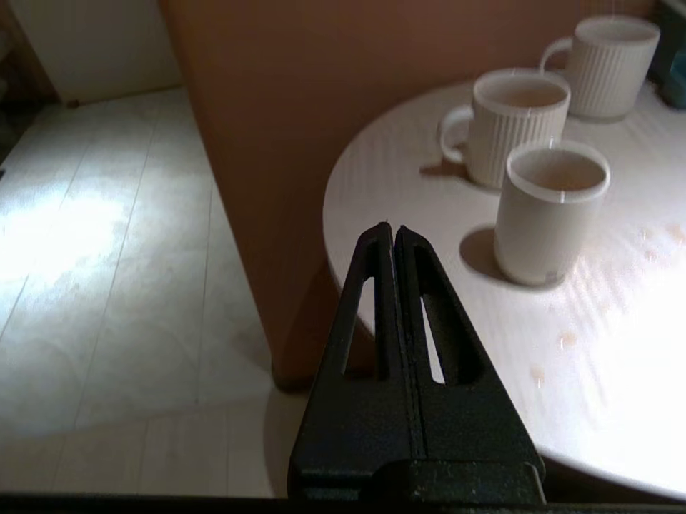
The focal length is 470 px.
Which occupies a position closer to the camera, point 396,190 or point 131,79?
point 396,190

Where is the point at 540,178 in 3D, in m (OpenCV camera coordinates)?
(0.176, -0.070, 0.408)

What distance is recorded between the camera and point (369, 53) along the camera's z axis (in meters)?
0.677

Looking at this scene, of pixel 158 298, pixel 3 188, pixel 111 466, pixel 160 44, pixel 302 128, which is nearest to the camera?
pixel 302 128

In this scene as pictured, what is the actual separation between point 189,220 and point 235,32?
3.799 ft

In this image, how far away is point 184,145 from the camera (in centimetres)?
207.1

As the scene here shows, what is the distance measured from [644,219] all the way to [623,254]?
6.5cm

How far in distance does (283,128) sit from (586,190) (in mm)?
503

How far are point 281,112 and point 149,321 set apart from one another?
918 millimetres

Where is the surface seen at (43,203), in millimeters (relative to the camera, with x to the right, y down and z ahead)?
(-1171, -208, 1824)

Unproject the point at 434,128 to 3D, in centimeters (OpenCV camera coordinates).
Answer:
(12.5, -17.6, 63.2)

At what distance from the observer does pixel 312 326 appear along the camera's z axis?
1109mm

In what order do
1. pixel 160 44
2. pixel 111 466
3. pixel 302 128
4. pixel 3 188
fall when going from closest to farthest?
pixel 302 128
pixel 111 466
pixel 3 188
pixel 160 44

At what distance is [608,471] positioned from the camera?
11.78 inches

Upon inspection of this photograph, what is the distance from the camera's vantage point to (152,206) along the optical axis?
1775mm

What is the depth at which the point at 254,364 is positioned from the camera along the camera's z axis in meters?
1.264

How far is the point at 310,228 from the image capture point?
0.892 meters

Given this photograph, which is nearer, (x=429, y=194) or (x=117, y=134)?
(x=429, y=194)

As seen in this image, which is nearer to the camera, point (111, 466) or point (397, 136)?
point (397, 136)

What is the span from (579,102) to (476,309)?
1.244 feet

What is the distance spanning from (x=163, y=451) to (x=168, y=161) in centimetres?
128.2

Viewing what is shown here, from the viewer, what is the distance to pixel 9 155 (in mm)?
2090

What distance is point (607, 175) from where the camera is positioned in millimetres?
355
